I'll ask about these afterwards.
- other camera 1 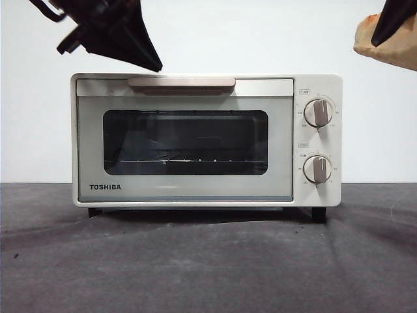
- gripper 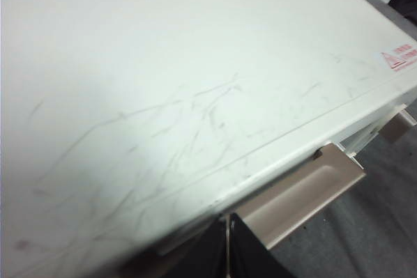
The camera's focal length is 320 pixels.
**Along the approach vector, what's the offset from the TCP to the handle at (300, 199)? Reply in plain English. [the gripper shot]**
Approximately 3.6 cm.

